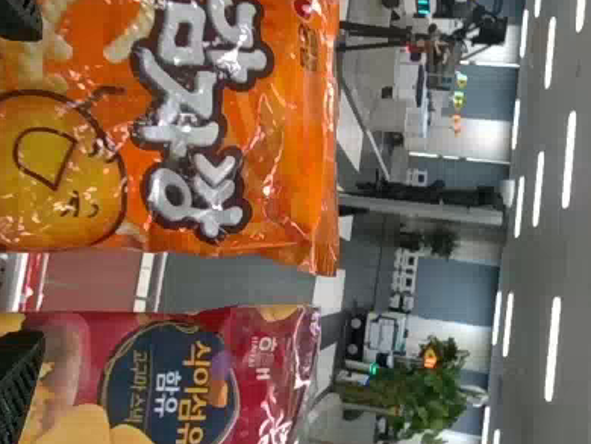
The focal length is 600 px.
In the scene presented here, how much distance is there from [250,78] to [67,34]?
0.279 feet

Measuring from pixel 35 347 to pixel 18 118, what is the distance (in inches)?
5.79

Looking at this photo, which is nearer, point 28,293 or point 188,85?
point 188,85

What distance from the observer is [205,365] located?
0.29 m

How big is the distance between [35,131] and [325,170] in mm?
140

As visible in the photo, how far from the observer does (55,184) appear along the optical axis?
10.26 inches

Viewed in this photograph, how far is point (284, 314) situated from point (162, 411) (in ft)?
0.25

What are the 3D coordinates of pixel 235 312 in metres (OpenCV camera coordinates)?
(-0.031, 0.046, 0.306)

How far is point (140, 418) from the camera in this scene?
27.2 centimetres

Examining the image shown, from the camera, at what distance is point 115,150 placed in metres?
0.27

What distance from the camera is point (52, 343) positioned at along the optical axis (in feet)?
0.85

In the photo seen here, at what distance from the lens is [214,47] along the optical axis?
0.28m

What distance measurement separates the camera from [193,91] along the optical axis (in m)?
0.28

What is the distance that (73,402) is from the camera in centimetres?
25.9

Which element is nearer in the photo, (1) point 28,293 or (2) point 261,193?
(2) point 261,193

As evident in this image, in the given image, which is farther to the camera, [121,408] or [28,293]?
[28,293]

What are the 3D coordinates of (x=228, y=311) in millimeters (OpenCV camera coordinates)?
(-34, 45, 307)

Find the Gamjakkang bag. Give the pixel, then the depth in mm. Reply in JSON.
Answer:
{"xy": [114, 126], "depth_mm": 265}
